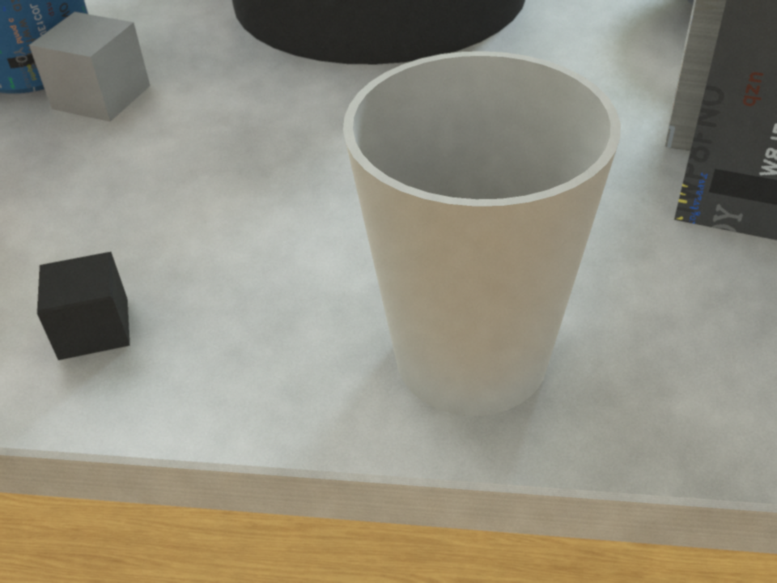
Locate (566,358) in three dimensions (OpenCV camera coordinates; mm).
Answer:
(70, 26, 345)

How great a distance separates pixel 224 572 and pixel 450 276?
111.7 cm

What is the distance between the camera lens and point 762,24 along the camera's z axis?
1.077 feet

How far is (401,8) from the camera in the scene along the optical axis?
1.603 ft

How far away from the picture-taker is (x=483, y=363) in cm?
30.0

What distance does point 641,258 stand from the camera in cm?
38.4

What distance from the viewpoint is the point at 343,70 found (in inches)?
20.07

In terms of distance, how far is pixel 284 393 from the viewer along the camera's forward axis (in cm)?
33.7

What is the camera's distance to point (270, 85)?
1.643ft

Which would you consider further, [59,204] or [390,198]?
[59,204]

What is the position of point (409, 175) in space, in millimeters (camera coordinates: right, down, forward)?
(8, -42, 319)

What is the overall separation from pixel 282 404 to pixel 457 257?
110 mm

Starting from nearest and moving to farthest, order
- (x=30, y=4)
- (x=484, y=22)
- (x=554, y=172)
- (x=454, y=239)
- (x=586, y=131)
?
(x=454, y=239) → (x=586, y=131) → (x=554, y=172) → (x=30, y=4) → (x=484, y=22)

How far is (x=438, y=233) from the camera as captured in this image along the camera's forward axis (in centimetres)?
25.3

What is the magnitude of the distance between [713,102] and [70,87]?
0.327 meters

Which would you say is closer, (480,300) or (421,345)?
(480,300)

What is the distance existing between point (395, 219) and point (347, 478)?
0.336 ft
